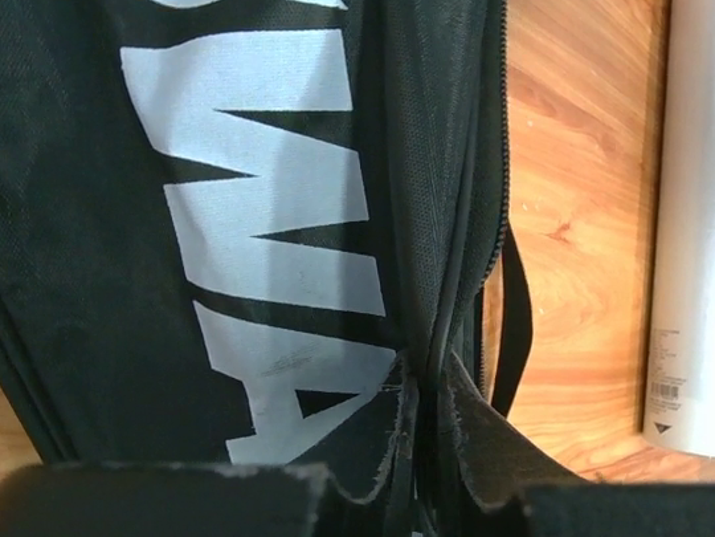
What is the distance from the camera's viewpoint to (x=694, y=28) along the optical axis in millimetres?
351

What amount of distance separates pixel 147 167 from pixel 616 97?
0.286 m

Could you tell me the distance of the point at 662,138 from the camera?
0.378m

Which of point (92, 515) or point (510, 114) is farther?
point (510, 114)

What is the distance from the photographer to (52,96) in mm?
137

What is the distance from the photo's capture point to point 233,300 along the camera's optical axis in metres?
0.150

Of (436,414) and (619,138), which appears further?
(619,138)

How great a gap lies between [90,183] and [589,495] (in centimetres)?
13.7

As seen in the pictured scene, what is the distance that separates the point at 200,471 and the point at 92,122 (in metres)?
0.126

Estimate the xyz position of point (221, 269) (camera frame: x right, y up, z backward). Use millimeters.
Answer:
(-33, -1, -148)

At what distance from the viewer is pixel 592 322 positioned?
31.7cm

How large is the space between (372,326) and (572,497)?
11.8cm

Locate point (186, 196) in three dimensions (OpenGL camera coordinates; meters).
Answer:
(-0.041, 0.017, -0.145)

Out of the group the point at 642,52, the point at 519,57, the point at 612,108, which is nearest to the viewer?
the point at 519,57

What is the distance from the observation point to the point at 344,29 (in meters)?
0.133

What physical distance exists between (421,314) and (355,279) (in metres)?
0.031

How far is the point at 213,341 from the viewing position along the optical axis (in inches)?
6.06

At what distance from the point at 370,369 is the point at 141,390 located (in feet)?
0.186

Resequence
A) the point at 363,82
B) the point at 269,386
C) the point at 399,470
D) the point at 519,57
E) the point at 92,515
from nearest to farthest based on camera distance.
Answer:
the point at 92,515 → the point at 399,470 → the point at 363,82 → the point at 269,386 → the point at 519,57

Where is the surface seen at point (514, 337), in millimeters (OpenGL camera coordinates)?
(75, -33, -265)

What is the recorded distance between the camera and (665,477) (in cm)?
39.7

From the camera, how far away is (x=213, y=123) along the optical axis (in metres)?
0.140

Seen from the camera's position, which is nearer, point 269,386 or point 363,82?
point 363,82
